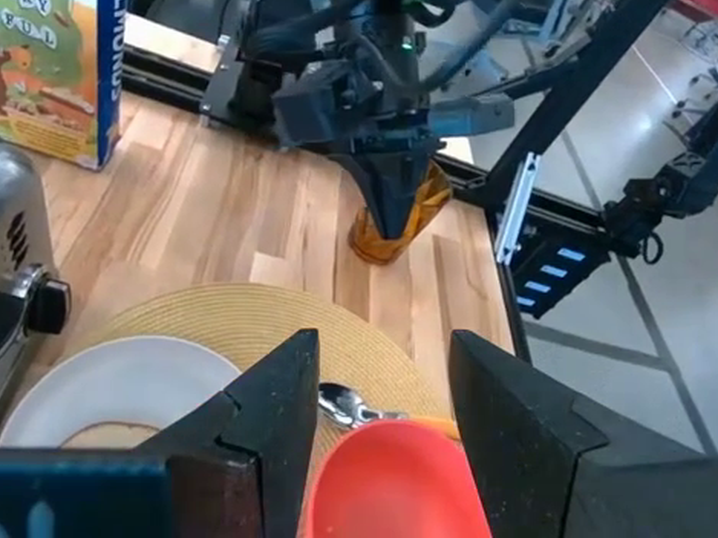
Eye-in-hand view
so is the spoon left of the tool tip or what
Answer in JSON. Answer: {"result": true}
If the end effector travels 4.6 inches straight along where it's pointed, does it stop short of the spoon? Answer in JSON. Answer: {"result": true}
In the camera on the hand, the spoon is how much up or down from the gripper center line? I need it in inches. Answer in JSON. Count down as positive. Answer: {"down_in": 8.2}
